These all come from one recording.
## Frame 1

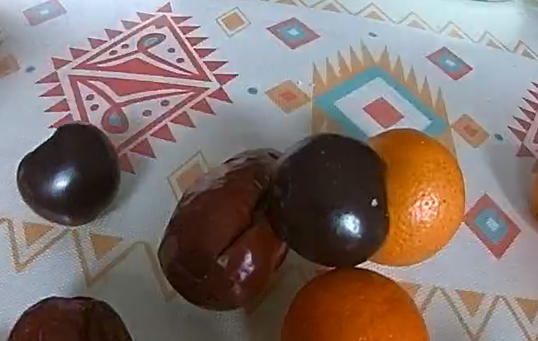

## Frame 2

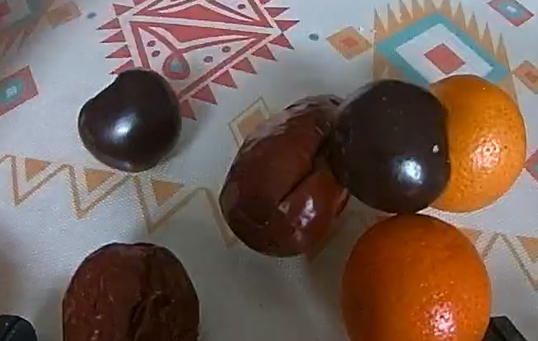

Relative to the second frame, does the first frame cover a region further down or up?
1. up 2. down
1
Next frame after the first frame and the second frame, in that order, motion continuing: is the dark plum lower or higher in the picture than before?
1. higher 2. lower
1
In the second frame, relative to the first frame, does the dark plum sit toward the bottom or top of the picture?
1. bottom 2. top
2
